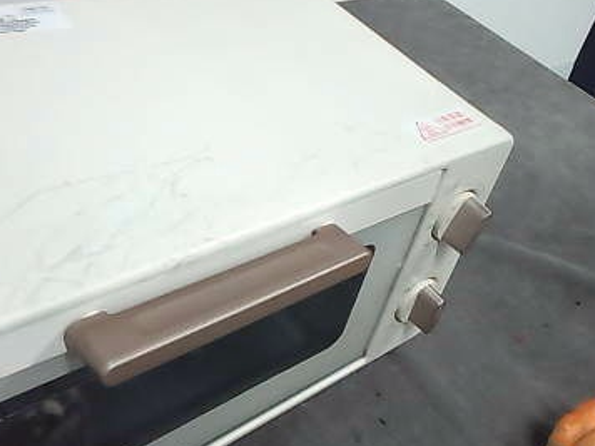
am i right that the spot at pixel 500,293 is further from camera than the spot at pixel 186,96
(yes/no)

Yes

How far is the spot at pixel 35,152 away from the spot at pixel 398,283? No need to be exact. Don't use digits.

Nine inches

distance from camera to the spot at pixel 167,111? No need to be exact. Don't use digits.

Fifteen inches

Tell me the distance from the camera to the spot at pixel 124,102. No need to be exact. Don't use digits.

Fifteen inches

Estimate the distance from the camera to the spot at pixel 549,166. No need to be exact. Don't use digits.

Thirty-three inches

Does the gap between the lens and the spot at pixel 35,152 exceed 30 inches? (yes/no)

No

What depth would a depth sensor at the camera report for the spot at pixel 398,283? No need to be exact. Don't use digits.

Eighteen inches

